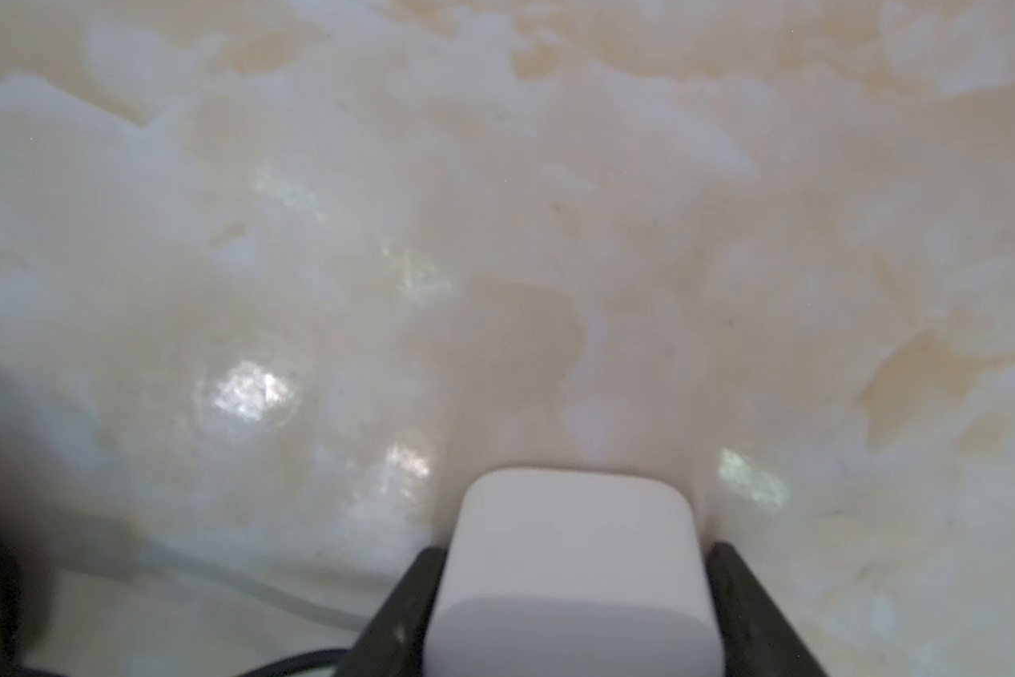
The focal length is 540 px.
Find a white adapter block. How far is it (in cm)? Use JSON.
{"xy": [574, 639], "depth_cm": 7.0}
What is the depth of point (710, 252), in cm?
8.2
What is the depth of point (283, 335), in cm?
8.5
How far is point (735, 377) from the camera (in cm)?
8.8
